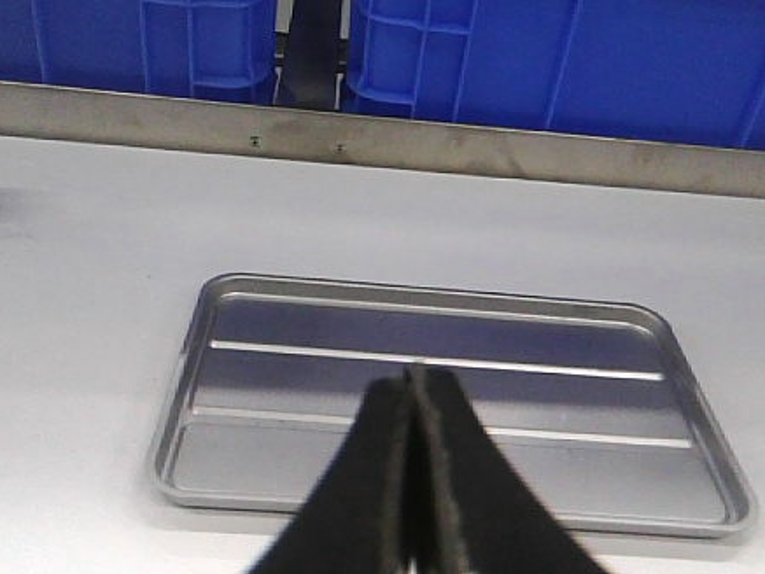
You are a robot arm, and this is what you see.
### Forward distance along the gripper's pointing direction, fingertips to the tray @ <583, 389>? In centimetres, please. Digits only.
24.8

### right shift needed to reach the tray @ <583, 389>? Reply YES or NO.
YES

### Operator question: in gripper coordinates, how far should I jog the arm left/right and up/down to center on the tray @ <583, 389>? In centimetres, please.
right by 8.2; down by 15.0

